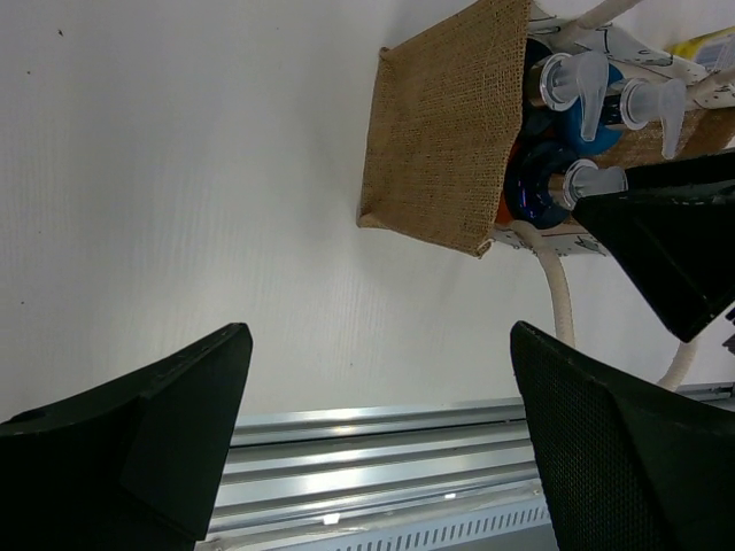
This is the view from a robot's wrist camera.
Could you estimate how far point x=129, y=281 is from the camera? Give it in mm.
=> 311
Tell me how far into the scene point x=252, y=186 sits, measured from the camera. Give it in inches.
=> 13.0
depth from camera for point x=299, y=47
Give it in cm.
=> 32.4
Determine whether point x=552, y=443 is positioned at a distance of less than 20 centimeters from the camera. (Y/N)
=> Y
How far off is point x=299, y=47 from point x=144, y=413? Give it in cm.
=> 30.7
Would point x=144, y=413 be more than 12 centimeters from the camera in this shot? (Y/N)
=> N
